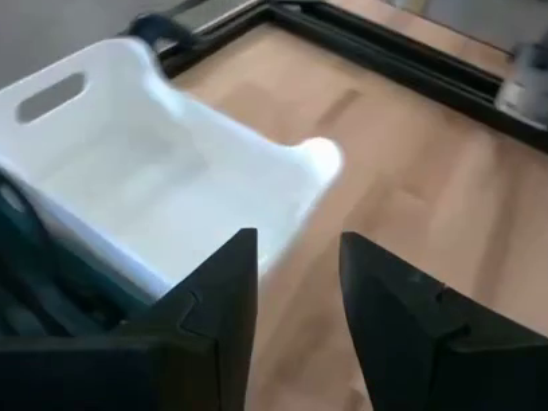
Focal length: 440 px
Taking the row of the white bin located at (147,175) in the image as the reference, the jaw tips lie below it.
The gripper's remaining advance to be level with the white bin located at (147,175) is 21.7 centimeters.
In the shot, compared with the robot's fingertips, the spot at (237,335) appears lower.
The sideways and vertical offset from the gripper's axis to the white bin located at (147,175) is 9.8 centimeters to the left and 6.0 centimeters down.
